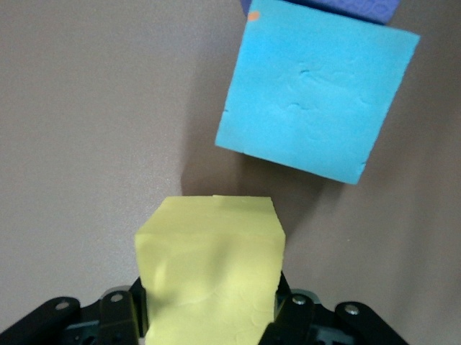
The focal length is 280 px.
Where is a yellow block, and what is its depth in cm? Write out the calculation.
Position in the image: (210, 251)
Endpoints: (140, 270), (280, 270)
Span in the image = 280 - 140 = 140 px
Actual span ≈ 6.0 cm
Depth = focal length × actual span / span in the image = 280 × 6.0 / 140 = 12.0 cm
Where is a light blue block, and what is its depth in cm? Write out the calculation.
Position in the image: (319, 75)
Endpoints: (234, 70), (388, 110)
Span in the image = √((388 - 234)² + (110 - 70)²) = 159 px
Actual span ≈ 6.1 cm
Depth = focal length × actual span / span in the image = 280 × 6.1 / 159 = 10.7 cm
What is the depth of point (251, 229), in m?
0.12
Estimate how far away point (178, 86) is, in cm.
16.4
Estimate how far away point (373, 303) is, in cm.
20.2
